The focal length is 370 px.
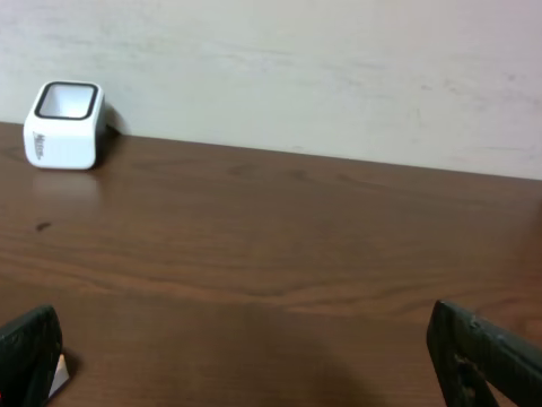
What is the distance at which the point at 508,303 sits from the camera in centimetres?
37.8

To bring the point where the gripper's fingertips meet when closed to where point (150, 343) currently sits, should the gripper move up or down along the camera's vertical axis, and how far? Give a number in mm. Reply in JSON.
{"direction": "down", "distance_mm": 71}

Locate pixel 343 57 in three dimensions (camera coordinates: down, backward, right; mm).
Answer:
(-217, -552, 106)

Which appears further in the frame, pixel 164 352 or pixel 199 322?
pixel 199 322

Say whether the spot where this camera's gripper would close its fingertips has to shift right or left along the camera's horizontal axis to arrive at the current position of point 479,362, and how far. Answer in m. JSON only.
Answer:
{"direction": "right", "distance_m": 0.051}

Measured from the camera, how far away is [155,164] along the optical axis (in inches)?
20.23

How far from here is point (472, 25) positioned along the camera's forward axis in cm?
54.3

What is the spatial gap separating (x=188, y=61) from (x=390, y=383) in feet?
1.59

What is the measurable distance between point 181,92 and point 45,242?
31.8 cm

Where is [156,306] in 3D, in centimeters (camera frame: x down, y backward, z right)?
(8.6, -29.9, -9.6)

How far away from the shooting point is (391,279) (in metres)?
0.38

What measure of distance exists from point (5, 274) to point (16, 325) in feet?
0.94

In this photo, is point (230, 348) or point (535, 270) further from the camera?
point (535, 270)

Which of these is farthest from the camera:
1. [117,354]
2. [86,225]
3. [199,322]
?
[86,225]

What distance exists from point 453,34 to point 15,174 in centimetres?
63.0

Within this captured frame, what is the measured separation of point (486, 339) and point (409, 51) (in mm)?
561

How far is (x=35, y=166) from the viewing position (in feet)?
1.50

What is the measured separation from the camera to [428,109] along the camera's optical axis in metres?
0.60

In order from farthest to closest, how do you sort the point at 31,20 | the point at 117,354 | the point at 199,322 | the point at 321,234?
the point at 31,20, the point at 321,234, the point at 199,322, the point at 117,354

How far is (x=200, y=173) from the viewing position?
511 mm

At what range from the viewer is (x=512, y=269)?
1.408 feet

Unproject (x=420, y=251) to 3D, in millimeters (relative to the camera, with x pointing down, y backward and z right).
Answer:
(54, -433, 169)

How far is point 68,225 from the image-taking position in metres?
0.37

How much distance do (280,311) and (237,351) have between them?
0.184ft

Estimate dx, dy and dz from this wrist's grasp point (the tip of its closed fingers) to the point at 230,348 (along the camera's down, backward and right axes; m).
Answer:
(0.076, -0.183, -0.022)

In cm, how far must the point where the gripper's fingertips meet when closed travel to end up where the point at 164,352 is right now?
20.0

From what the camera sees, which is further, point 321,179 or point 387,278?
point 321,179
